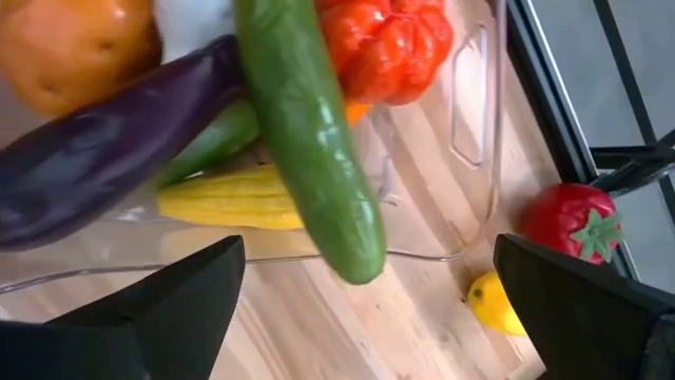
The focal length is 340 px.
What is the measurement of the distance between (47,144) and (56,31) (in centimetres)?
5.5

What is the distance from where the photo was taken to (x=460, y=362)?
307 mm

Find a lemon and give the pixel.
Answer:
(501, 301)

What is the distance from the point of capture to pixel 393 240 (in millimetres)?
279

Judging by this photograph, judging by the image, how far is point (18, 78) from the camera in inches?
6.38

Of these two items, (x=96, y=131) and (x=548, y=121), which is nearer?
(x=96, y=131)

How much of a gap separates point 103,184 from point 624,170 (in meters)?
0.400

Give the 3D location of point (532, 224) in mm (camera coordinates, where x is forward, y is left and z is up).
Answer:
(290, -160, -27)

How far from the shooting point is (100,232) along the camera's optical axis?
0.220m

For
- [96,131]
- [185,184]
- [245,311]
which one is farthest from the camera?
[245,311]

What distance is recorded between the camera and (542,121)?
307 millimetres

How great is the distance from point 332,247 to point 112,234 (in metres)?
0.160

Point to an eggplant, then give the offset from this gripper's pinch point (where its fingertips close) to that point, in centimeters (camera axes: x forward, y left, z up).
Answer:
(95, 158), offset (3.6, 11.7, 3.3)

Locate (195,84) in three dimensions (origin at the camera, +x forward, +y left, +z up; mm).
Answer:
(163, 70, 51)

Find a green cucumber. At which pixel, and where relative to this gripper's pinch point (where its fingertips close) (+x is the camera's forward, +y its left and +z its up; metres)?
(311, 137), offset (0.039, 0.024, 0.042)

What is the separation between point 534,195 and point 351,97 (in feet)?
0.708

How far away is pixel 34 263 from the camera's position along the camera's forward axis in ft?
0.690

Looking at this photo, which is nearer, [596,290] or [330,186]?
[596,290]

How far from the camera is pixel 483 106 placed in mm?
293

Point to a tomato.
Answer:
(575, 221)

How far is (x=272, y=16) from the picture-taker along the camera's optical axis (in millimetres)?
145

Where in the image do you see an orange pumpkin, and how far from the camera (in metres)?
(79, 44), 0.159 metres
